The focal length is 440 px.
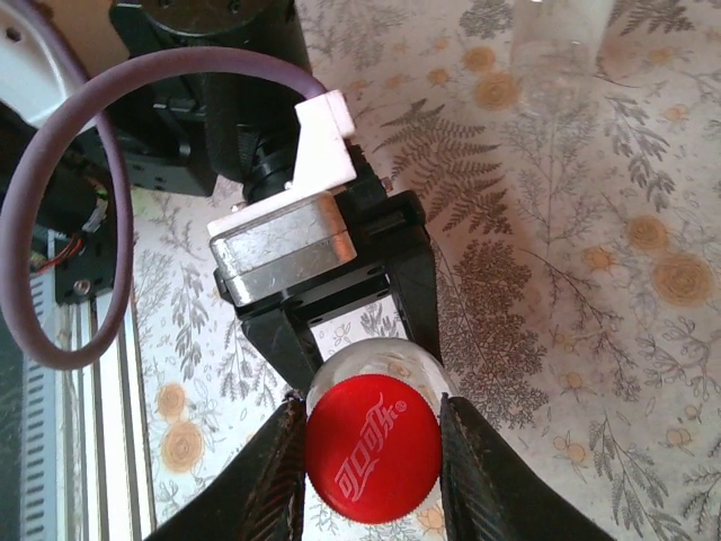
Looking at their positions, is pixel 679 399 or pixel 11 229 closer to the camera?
pixel 11 229

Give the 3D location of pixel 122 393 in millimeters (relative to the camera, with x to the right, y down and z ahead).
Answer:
(-217, 108, 393)

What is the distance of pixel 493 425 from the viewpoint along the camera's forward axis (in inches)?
12.15

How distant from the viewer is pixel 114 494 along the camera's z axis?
1.195 feet

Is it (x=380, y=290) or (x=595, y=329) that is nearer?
(x=380, y=290)

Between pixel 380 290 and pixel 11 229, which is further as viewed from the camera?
pixel 380 290

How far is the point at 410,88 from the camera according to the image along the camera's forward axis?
41.5cm

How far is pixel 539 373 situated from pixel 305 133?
0.25m

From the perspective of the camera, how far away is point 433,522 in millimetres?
300

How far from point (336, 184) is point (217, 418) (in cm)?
28.6

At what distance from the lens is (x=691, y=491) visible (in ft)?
0.88

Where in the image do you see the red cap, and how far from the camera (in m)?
(372,457), 0.089 m

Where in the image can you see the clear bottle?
(372, 363)

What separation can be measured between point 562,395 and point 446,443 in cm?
25.9

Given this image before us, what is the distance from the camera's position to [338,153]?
146mm

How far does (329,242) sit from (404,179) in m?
0.25

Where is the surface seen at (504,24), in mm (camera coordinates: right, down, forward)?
(134, -237, 411)

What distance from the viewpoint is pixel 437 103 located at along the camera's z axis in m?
0.40

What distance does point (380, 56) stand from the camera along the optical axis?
0.44 meters
